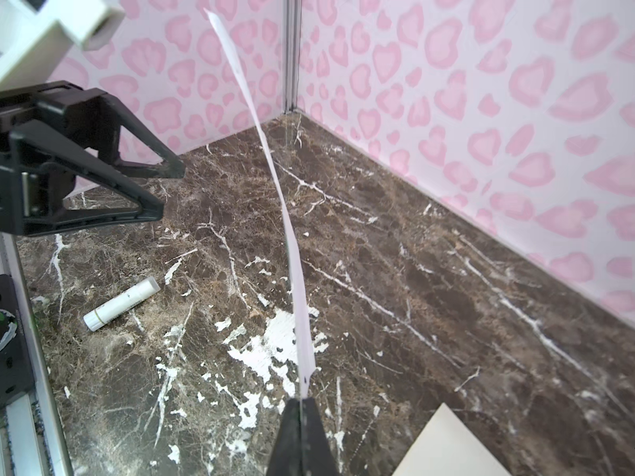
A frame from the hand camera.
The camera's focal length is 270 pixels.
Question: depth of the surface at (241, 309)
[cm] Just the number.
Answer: 40.2

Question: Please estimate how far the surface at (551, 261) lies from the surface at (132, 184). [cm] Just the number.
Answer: 67.6

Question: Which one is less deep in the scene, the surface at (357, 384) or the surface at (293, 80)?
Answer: surface at (357, 384)

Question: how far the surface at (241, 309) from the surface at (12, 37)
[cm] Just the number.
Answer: 34.2

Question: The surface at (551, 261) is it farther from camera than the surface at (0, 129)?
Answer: Yep.

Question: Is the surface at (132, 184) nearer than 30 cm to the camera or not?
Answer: Yep.

